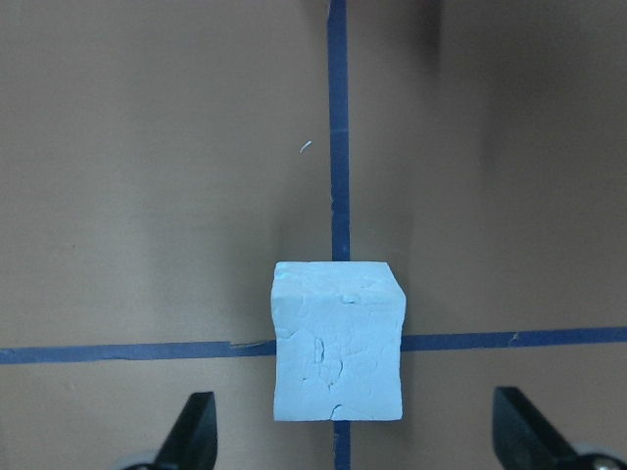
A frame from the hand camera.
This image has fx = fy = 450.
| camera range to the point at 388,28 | 22 cm |
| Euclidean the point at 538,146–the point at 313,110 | 12 cm |
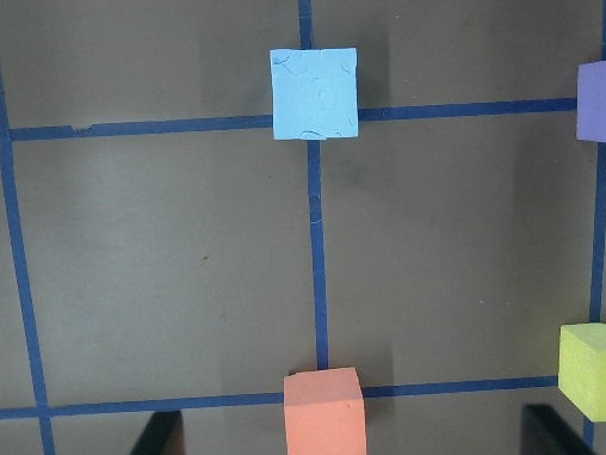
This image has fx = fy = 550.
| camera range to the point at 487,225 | 46 cm |
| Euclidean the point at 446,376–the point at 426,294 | 8 cm |
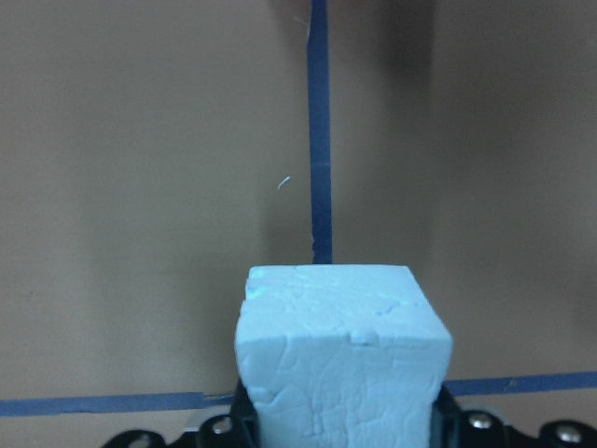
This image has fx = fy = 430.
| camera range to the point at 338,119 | 22 cm |
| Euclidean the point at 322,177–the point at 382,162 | 3 cm |
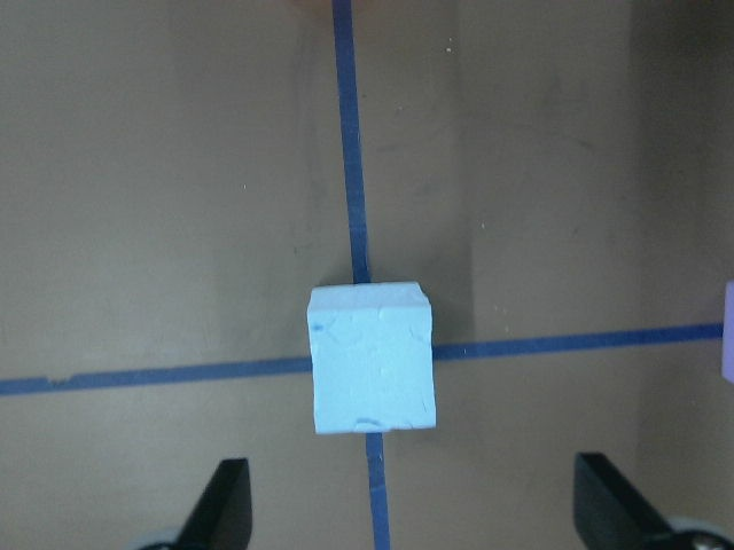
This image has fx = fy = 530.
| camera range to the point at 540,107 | 29 cm |
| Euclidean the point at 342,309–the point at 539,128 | 15 cm |
